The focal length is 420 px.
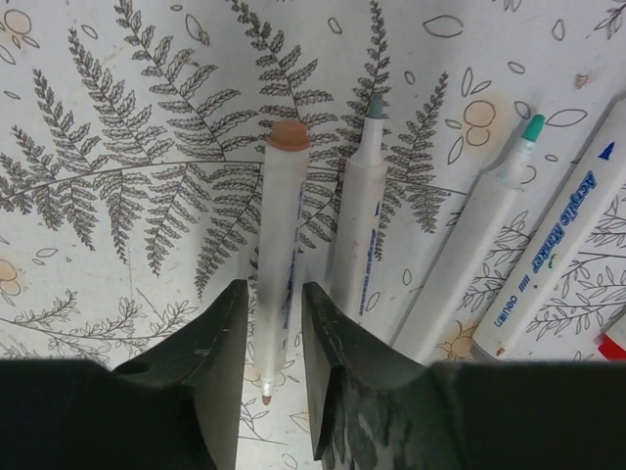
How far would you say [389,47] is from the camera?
0.121m

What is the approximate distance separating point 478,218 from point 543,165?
0.080 feet

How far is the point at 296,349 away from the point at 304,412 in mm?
34

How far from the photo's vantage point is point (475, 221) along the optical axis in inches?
5.42

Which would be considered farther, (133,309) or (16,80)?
(133,309)

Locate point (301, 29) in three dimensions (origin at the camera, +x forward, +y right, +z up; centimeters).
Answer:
(12.0, -0.3, 5.8)

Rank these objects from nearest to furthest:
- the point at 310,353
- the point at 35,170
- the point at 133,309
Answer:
the point at 310,353
the point at 35,170
the point at 133,309

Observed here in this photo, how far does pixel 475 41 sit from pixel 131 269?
0.134 metres

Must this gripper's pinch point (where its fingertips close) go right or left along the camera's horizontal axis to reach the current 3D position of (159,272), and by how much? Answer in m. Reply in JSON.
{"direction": "left", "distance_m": 0.043}

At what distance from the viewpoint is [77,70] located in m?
0.124

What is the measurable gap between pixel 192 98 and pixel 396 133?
0.063 metres

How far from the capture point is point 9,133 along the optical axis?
0.132 m

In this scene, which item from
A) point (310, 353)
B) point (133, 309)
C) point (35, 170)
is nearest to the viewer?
point (310, 353)

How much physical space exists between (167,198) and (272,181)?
3.9 centimetres

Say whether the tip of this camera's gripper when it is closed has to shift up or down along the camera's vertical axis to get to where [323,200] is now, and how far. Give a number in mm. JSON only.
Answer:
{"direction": "up", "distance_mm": 31}

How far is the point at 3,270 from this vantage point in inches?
6.04

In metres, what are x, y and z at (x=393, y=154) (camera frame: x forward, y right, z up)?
(0.134, 0.025, 0.025)

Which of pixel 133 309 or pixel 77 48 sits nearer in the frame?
pixel 77 48

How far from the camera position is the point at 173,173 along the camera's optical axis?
137 millimetres

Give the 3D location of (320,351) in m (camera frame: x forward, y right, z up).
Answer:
(0.095, 0.001, -0.026)

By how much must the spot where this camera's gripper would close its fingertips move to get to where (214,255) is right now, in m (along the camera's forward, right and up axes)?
(0.001, -0.022, 0.013)

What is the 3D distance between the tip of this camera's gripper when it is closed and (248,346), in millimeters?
31

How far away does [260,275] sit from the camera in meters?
0.144

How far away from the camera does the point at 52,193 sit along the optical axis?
0.461 ft

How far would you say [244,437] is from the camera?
0.186 metres

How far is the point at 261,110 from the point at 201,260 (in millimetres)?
58
